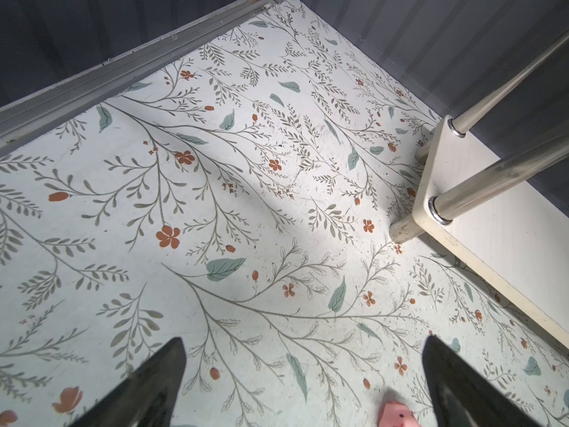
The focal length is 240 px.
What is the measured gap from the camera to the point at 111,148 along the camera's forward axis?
220 mm

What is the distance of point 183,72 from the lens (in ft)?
0.92

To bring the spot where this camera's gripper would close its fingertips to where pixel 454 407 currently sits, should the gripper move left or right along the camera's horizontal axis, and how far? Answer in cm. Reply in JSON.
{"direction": "right", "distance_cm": 4.9}

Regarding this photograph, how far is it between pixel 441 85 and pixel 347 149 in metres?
0.31

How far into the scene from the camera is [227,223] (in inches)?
8.85

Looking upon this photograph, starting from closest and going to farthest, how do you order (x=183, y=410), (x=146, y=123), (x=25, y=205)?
(x=183, y=410), (x=25, y=205), (x=146, y=123)

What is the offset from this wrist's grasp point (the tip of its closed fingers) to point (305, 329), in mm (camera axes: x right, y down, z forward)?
(12, 43, 114)

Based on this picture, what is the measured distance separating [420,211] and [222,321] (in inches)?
8.01

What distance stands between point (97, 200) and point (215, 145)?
0.355 feet

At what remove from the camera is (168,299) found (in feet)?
0.61

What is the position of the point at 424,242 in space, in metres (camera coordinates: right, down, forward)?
(0.182, 0.035, 0.297)

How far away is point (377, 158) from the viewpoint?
0.33m

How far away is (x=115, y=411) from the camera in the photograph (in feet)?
0.21

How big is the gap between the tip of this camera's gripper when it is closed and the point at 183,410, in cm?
12.2

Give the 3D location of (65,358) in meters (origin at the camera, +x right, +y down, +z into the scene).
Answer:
(-0.133, 0.082, 0.158)

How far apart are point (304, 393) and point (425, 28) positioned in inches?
21.72

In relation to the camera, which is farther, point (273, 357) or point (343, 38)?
point (343, 38)

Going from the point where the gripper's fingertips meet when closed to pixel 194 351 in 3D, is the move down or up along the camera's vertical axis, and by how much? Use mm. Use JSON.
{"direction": "down", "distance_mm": 42}

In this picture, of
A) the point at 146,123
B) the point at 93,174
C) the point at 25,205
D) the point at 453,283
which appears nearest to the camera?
the point at 25,205

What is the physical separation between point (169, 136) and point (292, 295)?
0.603ft

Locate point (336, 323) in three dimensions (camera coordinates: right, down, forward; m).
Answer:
(0.049, 0.095, 0.219)

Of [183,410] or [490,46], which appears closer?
[183,410]

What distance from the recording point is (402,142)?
37.2 centimetres

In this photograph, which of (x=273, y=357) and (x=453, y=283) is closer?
(x=273, y=357)

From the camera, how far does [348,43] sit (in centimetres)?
44.2

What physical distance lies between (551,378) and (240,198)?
431 mm

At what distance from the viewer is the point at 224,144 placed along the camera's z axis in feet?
0.85
